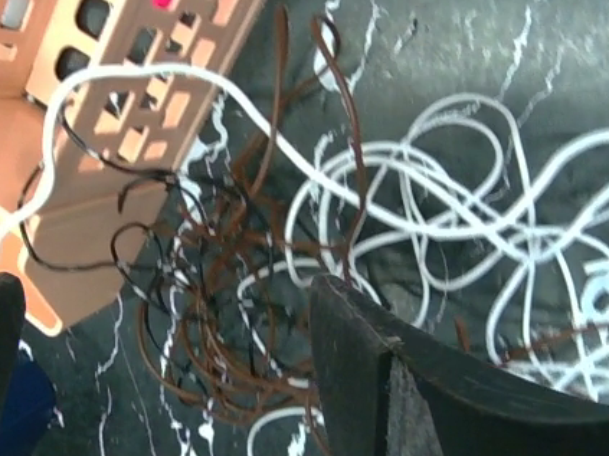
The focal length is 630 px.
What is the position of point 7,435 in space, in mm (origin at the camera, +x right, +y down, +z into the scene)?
(-134, 94, 266)

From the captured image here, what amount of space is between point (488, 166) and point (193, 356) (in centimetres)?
14.1

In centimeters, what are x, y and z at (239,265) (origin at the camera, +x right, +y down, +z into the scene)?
(-2.7, 1.5, 25.5)

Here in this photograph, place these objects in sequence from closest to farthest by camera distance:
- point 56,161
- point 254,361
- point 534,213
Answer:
point 56,161 < point 534,213 < point 254,361

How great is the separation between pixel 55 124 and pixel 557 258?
0.168m

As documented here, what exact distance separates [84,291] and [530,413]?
0.201m

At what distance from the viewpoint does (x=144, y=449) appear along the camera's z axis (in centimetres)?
28.6

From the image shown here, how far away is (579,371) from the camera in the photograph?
0.226 m

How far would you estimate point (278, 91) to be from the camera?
0.776 ft

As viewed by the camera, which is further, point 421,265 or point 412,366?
point 421,265

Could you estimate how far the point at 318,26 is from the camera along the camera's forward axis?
9.04 inches

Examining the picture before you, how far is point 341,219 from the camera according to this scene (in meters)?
0.241

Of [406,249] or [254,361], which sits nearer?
[406,249]

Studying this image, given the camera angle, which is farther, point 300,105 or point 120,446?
point 120,446

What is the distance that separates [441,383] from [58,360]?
252 mm

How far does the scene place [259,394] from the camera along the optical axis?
0.264m

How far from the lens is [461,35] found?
8.63 inches

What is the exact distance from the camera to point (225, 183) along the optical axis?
250 millimetres

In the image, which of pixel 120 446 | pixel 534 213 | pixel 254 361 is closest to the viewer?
pixel 534 213

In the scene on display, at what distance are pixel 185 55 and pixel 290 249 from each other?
0.285 ft

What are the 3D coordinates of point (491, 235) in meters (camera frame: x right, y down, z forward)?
(0.063, 0.002, 0.229)

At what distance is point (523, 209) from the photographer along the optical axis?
22.5 cm

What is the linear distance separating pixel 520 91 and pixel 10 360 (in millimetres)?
177
